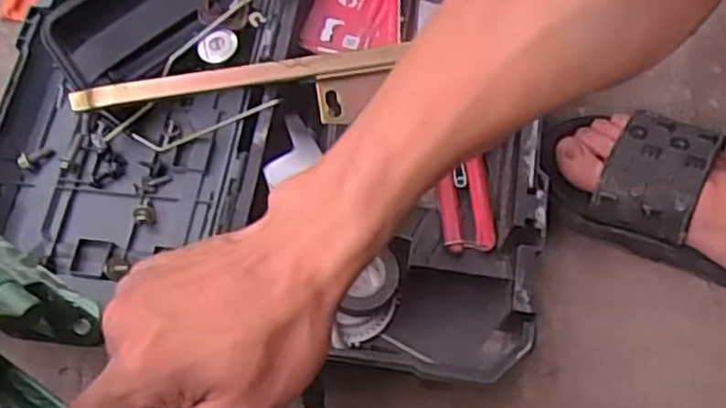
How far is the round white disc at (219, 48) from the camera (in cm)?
59.1
